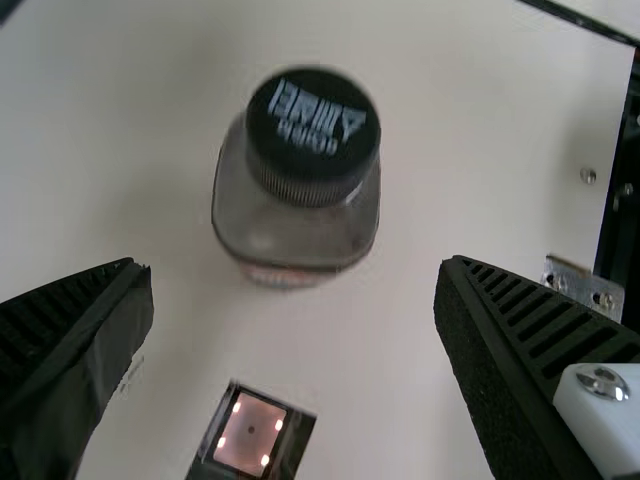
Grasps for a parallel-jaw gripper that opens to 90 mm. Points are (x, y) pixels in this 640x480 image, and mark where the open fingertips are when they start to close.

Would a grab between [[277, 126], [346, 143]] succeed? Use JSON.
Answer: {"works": false, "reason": "too_narrow"}

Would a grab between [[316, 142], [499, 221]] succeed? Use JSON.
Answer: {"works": false, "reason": "finger_hits_object"}

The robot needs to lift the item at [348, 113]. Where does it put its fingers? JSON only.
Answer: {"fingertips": [[209, 169], [390, 181]]}

